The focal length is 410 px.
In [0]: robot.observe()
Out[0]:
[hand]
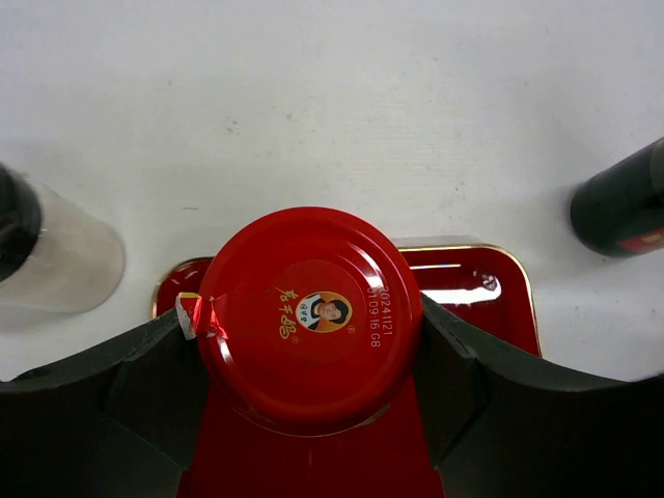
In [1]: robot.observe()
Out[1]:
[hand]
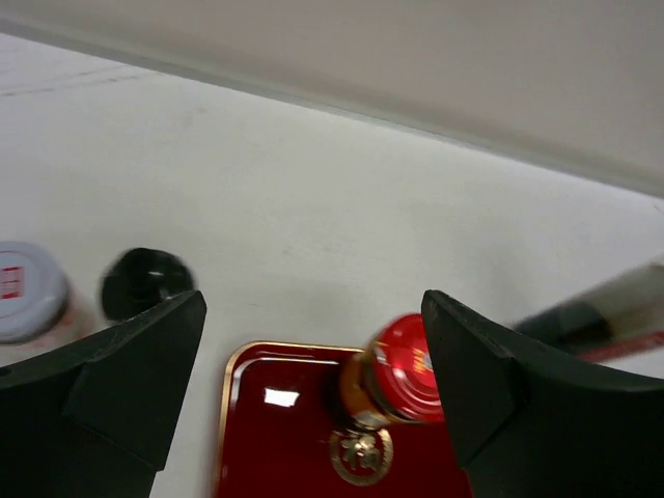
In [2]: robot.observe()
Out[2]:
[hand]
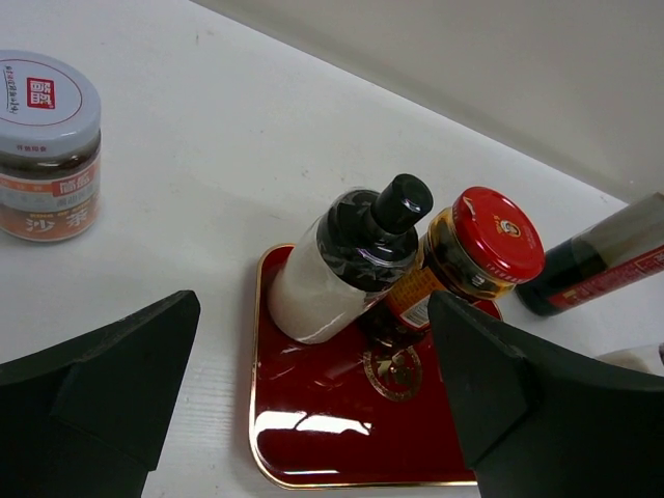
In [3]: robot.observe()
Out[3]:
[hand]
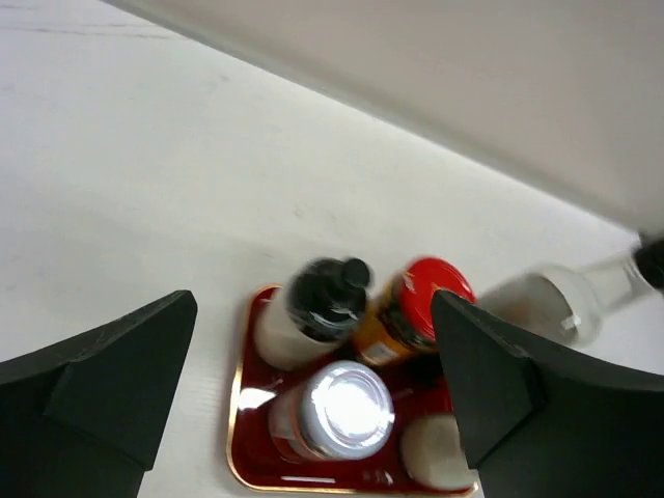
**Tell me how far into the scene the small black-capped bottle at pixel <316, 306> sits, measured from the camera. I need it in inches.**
10.6 in

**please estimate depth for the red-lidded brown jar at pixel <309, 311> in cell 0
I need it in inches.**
4.6 in

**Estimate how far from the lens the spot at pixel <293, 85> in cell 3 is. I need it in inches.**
21.3 in

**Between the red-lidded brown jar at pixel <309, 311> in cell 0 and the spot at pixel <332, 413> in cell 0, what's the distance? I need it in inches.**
1.1 in

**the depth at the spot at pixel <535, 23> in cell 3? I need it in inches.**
18.8 in

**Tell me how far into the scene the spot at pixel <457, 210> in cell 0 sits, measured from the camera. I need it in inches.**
11.6 in

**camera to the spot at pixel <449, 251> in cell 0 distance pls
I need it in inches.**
10.5 in

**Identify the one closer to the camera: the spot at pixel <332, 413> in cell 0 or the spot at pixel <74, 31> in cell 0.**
The spot at pixel <332, 413> in cell 0

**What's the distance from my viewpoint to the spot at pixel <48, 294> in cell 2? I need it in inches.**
9.5 in

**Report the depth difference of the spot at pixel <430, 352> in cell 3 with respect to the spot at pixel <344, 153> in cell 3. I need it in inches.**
-8.7 in

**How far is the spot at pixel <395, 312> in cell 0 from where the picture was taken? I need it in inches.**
4.6 in

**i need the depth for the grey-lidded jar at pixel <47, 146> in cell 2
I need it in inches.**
7.5 in

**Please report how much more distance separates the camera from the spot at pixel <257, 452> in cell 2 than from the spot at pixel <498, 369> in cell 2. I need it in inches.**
5.8 in

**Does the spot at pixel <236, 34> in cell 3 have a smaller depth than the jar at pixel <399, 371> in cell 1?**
No

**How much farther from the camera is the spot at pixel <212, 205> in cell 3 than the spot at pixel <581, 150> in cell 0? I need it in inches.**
3.6 in

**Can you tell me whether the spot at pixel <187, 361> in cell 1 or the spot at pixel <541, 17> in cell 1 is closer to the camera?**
The spot at pixel <187, 361> in cell 1

